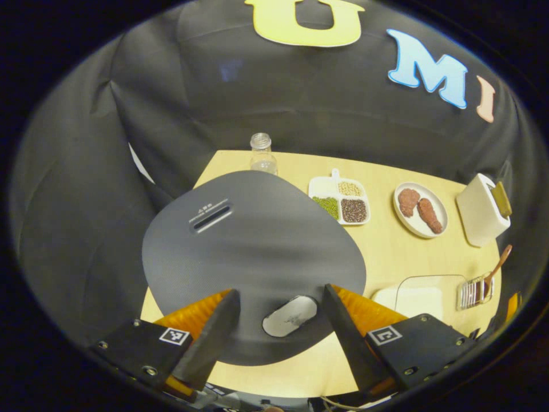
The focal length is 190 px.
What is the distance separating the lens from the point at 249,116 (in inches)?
21.56

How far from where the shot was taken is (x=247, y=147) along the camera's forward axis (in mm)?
661

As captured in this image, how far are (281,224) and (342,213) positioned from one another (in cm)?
33.2

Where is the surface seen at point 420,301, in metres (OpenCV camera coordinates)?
(0.357, 0.265, 0.278)

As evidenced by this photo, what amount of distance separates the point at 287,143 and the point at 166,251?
1.898 feet

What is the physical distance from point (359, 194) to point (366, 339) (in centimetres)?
51.4

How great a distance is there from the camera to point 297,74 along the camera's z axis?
0.401m

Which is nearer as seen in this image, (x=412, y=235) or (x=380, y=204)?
(x=412, y=235)

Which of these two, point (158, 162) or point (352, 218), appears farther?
point (158, 162)

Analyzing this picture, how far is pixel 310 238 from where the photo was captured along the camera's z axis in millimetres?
176

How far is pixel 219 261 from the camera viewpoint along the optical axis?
17.0 centimetres

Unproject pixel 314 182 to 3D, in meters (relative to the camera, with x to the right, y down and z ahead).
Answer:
(0.124, -0.082, 0.548)

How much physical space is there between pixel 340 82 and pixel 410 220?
0.518 metres

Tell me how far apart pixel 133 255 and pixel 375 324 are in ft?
3.117

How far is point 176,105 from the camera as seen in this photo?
0.502 metres

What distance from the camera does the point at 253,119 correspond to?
55.7 centimetres

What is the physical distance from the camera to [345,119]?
51.9 centimetres

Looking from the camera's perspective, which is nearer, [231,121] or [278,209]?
[278,209]

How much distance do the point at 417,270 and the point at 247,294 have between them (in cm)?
45.5

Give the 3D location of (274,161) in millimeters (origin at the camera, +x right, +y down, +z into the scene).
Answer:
(-1, -118, 410)

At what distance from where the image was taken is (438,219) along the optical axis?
0.423 meters

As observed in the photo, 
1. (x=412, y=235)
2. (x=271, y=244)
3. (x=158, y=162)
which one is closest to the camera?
(x=271, y=244)

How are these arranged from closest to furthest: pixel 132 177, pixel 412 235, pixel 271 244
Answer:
pixel 271 244, pixel 412 235, pixel 132 177
